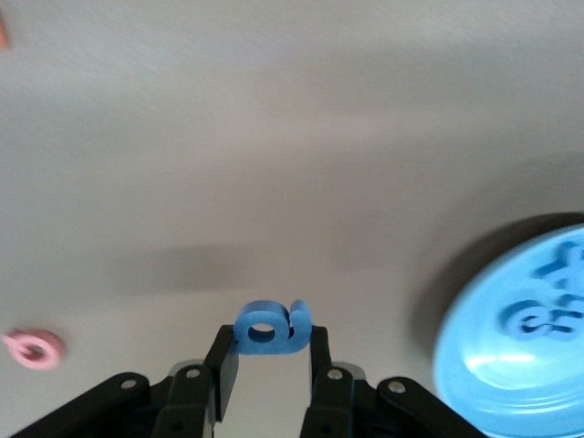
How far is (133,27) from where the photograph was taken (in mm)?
183

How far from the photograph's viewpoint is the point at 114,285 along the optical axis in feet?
0.81

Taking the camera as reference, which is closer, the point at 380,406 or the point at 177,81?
the point at 380,406

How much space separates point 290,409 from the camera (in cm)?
30.2

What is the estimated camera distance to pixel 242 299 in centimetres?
25.4

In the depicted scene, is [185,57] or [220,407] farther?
[185,57]

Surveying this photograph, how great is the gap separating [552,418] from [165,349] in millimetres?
320

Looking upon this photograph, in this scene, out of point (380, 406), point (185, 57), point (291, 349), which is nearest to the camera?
point (380, 406)

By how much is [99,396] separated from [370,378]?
0.23 meters

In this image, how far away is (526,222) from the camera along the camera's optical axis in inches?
9.22

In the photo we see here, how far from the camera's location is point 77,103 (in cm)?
19.7

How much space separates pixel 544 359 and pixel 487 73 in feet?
0.76

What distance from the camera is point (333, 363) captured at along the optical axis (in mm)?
128

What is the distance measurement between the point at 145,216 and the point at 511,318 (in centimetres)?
26.4

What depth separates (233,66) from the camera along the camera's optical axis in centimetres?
19.1

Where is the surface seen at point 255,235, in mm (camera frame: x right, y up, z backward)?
(-26, -9, -234)

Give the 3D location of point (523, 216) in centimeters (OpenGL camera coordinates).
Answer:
(15.1, 0.4, -23.2)
